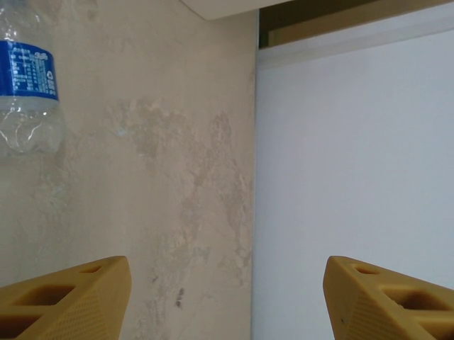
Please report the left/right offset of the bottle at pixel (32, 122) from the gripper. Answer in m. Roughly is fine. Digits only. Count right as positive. -0.16
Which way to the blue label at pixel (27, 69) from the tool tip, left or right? left
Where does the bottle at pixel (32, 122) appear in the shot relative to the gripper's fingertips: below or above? Above
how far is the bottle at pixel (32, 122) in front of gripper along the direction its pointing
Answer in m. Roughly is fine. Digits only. 0.15
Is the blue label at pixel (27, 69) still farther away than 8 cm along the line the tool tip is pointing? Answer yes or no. Yes
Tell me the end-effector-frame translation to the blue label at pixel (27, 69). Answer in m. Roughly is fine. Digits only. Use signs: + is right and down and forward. -0.16, -0.04, 0.16
